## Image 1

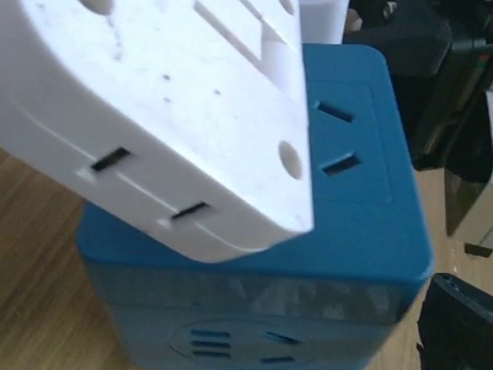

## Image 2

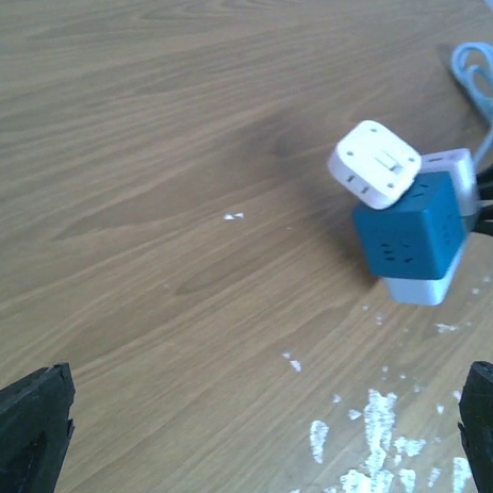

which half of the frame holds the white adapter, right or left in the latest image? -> Right
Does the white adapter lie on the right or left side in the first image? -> Left
